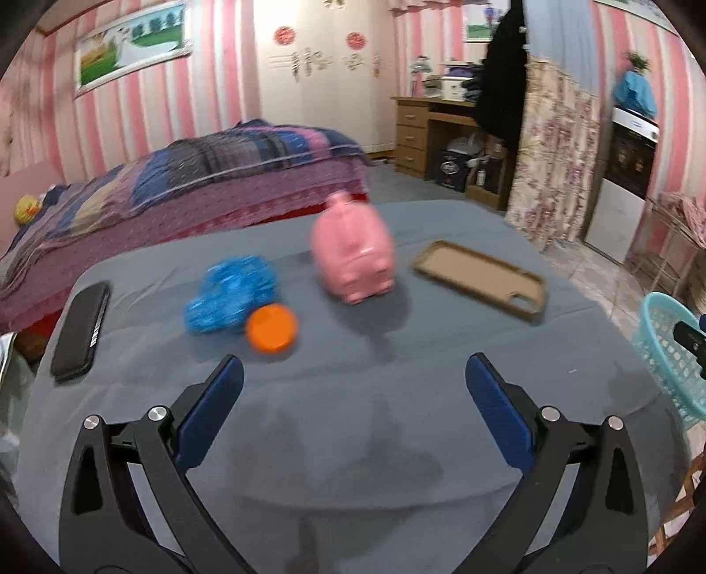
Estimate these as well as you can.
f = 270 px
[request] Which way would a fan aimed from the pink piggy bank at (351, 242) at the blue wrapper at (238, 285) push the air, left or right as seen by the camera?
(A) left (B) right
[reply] (A)
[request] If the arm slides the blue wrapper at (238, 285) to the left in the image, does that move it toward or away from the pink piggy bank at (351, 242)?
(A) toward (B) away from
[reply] (B)
